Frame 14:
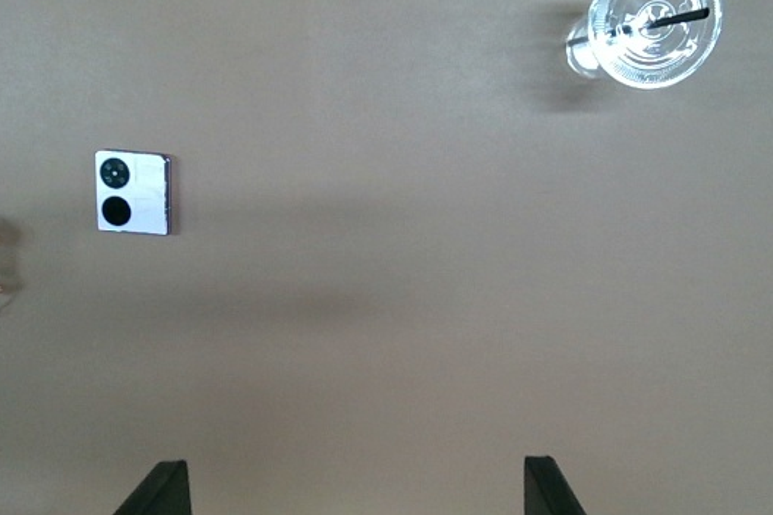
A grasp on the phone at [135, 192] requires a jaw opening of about 0.08 meters.
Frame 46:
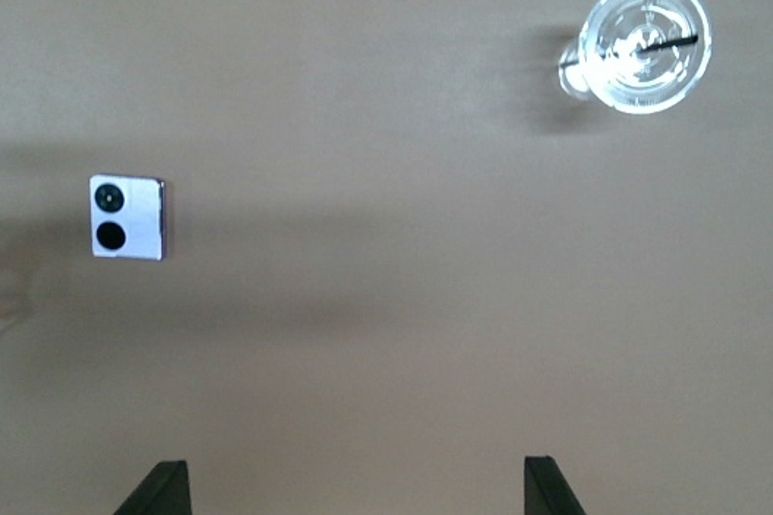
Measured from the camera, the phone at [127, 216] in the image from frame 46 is 0.60 meters away.
